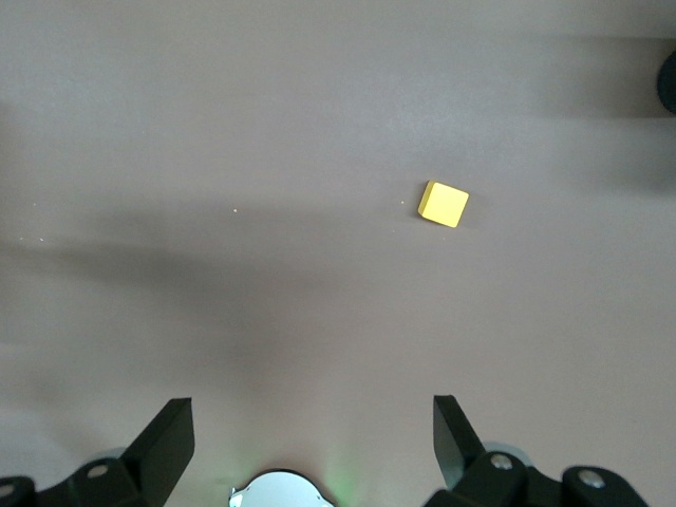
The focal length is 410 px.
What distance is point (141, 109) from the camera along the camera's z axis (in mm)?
583

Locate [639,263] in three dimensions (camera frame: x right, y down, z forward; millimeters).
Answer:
(444, 12, 601)

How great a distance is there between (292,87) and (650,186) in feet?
1.722

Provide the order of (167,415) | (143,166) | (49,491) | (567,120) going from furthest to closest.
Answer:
1. (143,166)
2. (567,120)
3. (167,415)
4. (49,491)

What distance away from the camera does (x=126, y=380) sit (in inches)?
27.23

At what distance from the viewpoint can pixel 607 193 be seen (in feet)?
1.902

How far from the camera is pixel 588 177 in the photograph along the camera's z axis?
576mm

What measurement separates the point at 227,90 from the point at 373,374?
48.5cm

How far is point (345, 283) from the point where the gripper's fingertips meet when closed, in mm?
468

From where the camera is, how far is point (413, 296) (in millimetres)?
631

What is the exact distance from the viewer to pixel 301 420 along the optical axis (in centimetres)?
69.3

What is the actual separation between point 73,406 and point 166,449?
744mm

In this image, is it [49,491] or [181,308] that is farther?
[181,308]

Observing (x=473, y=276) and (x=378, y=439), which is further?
(x=378, y=439)

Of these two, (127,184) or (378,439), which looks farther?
(378,439)

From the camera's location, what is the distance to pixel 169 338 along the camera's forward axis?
66.8 centimetres

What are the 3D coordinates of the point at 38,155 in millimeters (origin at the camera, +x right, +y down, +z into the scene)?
(-452, -149, 606)

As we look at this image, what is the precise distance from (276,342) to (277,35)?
1.488ft

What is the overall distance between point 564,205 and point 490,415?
356 millimetres

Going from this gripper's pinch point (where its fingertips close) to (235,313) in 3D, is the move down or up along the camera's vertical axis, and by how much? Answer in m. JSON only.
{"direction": "down", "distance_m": 0.033}

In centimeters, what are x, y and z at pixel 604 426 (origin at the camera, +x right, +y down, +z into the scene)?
(43.5, 28.2, 66.7)

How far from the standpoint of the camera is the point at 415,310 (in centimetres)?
63.5

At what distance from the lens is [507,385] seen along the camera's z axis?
0.658 m

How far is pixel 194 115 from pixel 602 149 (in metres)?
0.577

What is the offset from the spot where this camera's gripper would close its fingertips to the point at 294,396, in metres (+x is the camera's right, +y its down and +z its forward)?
(-0.067, 0.177, 0.518)

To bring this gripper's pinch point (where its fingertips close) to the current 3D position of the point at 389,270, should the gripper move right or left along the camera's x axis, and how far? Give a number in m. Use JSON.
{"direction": "right", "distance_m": 0.085}

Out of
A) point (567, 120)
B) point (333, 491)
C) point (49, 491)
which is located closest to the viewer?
point (49, 491)
